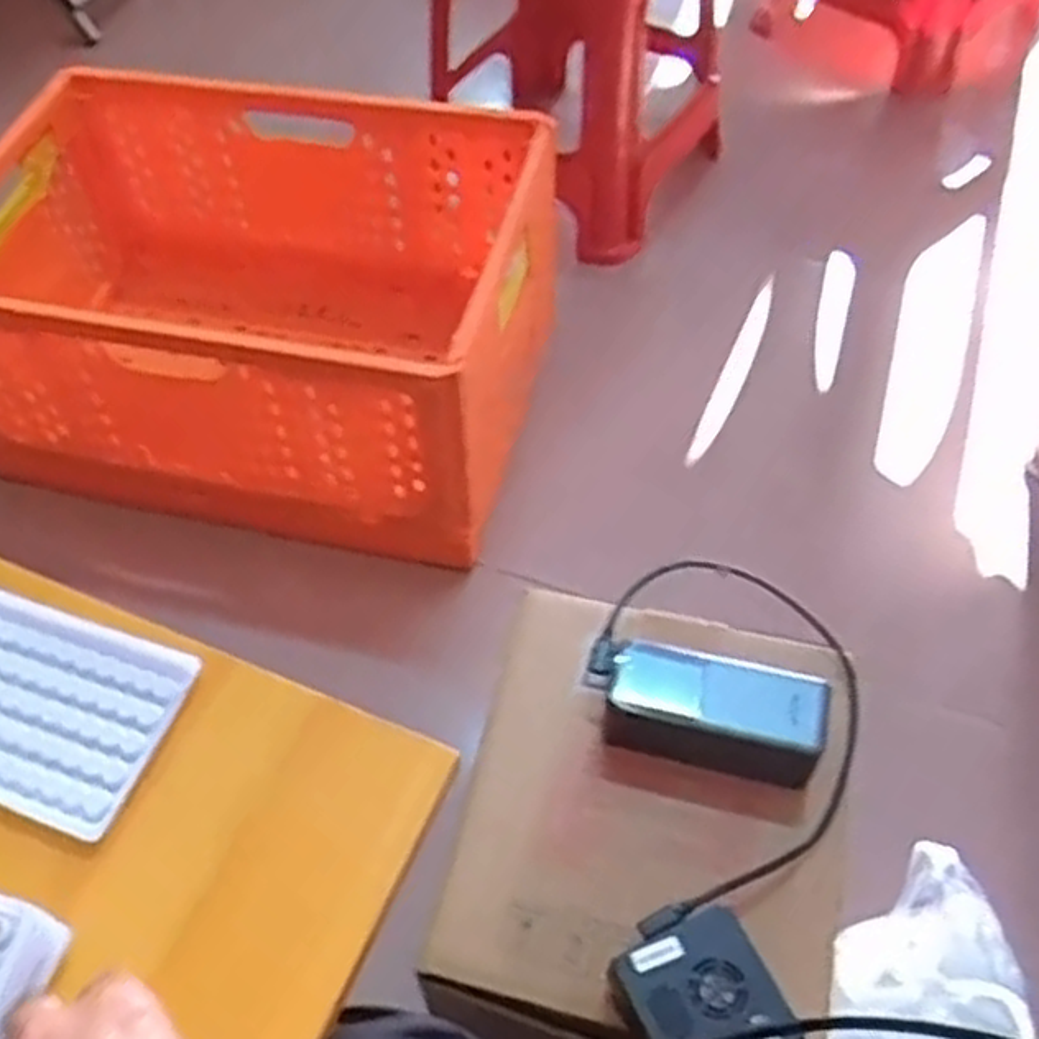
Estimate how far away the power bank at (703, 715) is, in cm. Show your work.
Endpoints: (606, 688), (826, 737)
Actual size ≈ 14.2 cm
Size in pixels = √((826 - 606)² + (737 - 688)²) = 225 px
Focal length ≈ 1090 px
Depth = focal length × actual size / size in pixels = 1090 × 14.2 / 225 = 68.8 cm
